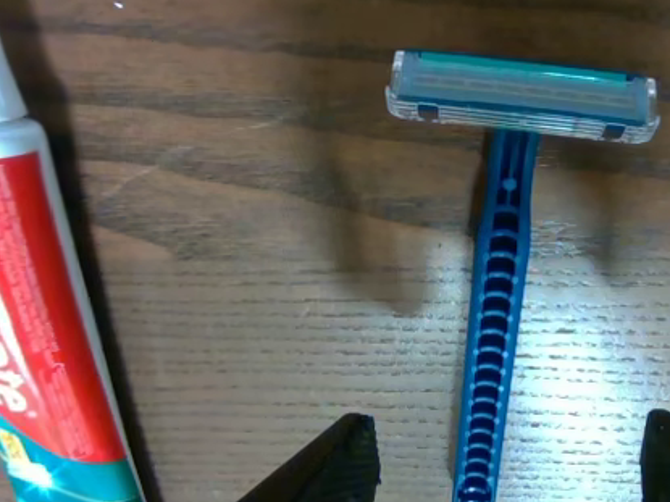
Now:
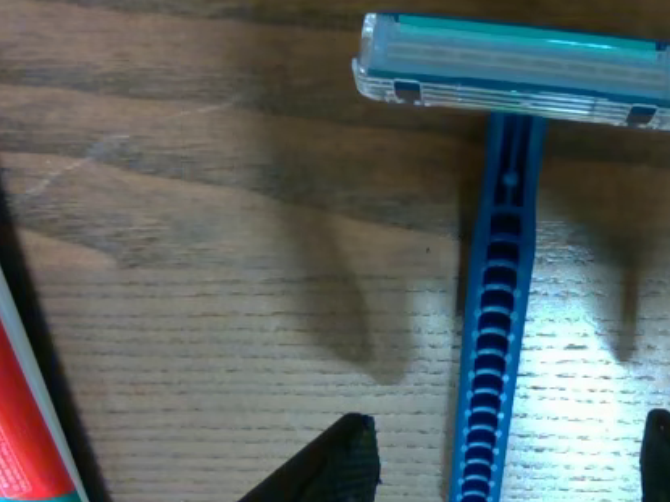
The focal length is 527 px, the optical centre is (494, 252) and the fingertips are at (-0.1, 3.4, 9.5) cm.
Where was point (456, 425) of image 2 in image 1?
[461, 402]
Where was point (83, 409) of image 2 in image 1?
[134, 386]
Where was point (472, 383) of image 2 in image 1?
[476, 363]
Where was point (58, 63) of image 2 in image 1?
[138, 88]
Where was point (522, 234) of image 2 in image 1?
[519, 231]
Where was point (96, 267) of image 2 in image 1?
[154, 259]
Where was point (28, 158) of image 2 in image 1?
[105, 166]
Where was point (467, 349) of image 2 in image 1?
[472, 332]
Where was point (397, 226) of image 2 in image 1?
[414, 224]
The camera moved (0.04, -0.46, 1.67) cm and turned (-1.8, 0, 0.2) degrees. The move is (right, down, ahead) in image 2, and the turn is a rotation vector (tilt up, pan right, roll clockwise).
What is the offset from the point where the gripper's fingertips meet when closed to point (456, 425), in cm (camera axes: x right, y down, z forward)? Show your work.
In image 1: (461, 402)
Lens distortion: small
Corrected for the turn = (461, 402) rotated by (1.8, 0, -0.2) degrees = (462, 384)
Shift in y = 384 - 425 = -41 px
Pixels from centre = 384 - 252 = 132 px
Depth = (focal length × move down - pixels from centre × move ahead) / shift = (527 × (-0.46) - 132 × 1.67) / (-41) = (-242.42 - 220.44) / (-41) = -462.86 / (-41) = 11.3 cm
Right of the camera = (x - centre x) × depth / focal length = (456 - 494) × 11.3 / 527 = -0.8 cm
Down from the camera = (y - centre y) × depth / focal length = (425 - 252) × 11.3 / 527 = 3.7 cm
From the fingertips = (right, down, depth) - fingertips = (-0.8, 3.7, 11.3) - (-0.1, 3.4, 9.5) = (-0.7, 0.3, 1.8) cm
If I closed now, would that point be between the fingertips? maybe
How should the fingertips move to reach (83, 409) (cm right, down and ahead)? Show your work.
In image 1: (134, 386)
Lens distortion: small
Corrected for the turn = (134, 386) rotated by (1.8, 0, -0.2) degrees = (137, 370)
Shift in x = 137 - 83 = 54 px
Pixels from centre = 137 - 494 = -357 px
Depth = (focal length × move right - pixels from centre × move ahead) / shift = (527 × 0.04 - (-357) × 1.67) / 54 = (21.08 - (-596.19)) / 54 = 617.27 / 54 = 11.4 cm
Right of the camera = (x - centre x) × depth / focal length = (83 - 494) × 11.4 / 527 = -8.9 cm
Down from the camera = (y - centre y) × depth / focal length = (409 - 252) × 11.4 / 527 = 3.4 cm
From the fingertips = (right, down, depth) - fingertips = (-8.9, 3.4, 11.4) - (-0.1, 3.4, 9.5) = (-8.8, 0.0, 1.9) cm
If I closed now, would that point be between the fingertips? no
